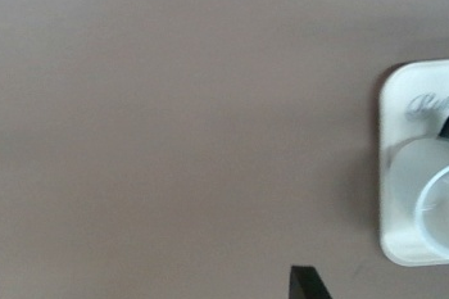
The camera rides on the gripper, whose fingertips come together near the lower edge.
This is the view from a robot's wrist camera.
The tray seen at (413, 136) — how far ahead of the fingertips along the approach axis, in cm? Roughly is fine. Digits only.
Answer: 35
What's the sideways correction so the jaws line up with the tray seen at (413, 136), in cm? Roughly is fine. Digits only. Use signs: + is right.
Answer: 26
